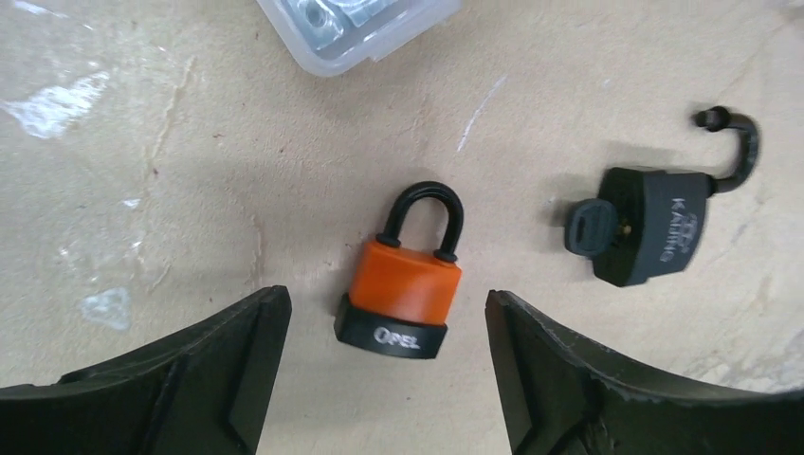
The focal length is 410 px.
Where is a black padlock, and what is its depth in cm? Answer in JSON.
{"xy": [634, 227], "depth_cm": 18.4}
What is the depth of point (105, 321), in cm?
14.9
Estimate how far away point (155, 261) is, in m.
0.15
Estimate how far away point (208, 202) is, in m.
0.15
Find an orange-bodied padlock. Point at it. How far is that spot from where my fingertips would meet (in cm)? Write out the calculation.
Where the fingertips would meet: at (386, 298), depth ≈ 14.8 cm
Orange-bodied padlock: at (397, 299), depth ≈ 16.1 cm
Forward = object depth - fingertip depth = 16.1 - 14.8 = 1.3 cm
Right of the fingertips ≈ 0.4 cm
Down from the fingertips ≈ 0.3 cm
Distance = sqrt(forward^2 + right^2 + down^2) = sqrt(1.3^2 + 0.4^2 + 0.3^2) = 1.4 cm
